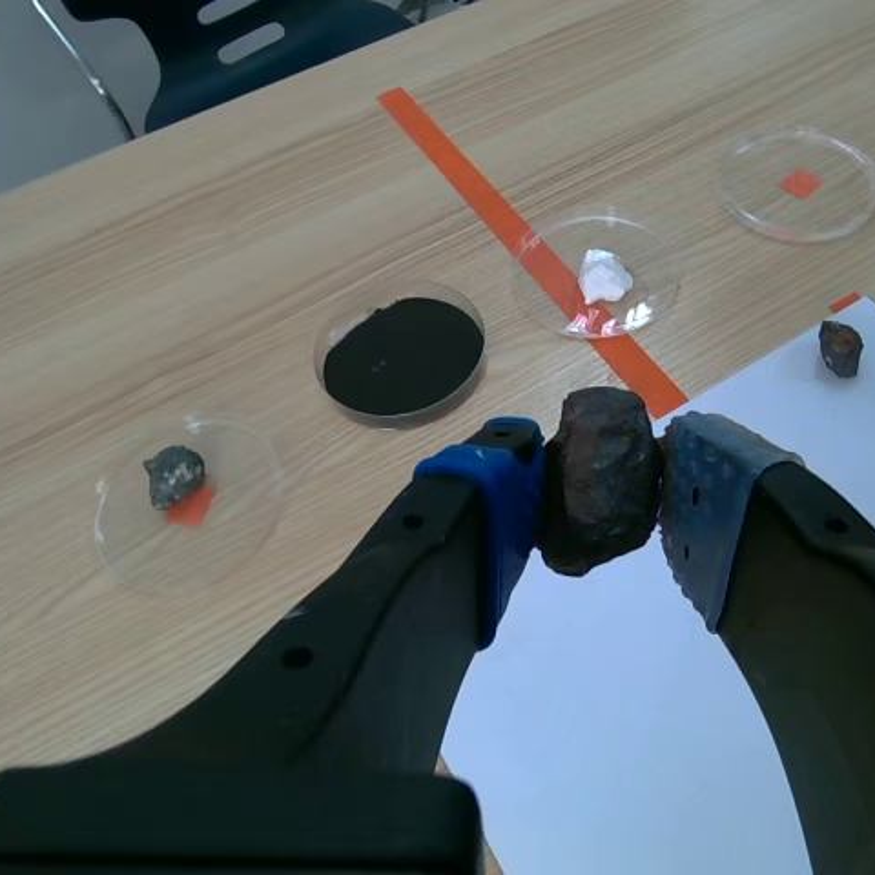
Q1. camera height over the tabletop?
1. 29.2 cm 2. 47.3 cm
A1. 1

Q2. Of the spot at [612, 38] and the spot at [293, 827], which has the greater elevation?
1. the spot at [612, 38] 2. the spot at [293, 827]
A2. 2

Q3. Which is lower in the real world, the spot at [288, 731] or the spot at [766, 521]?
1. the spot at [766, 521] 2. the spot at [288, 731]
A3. 1

